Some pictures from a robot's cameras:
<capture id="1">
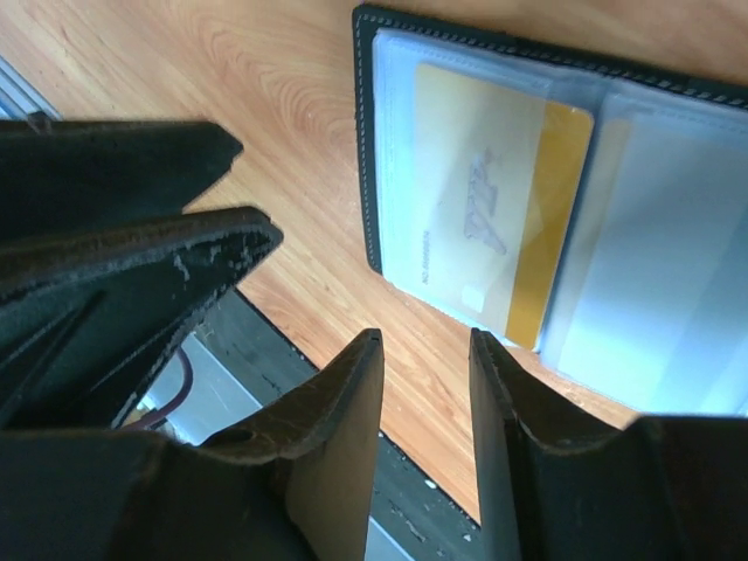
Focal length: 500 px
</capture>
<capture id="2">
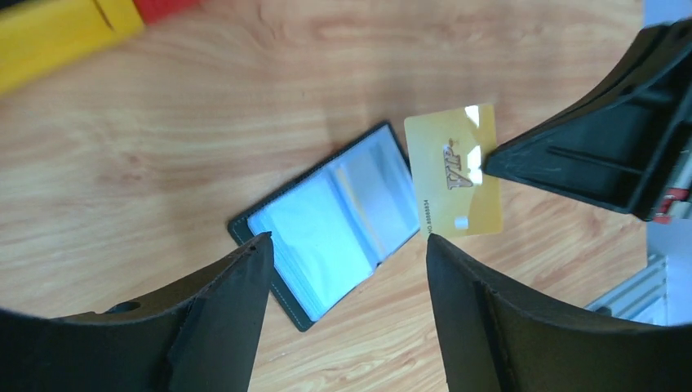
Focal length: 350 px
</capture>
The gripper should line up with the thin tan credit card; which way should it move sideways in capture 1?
right
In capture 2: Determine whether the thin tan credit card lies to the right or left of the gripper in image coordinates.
right
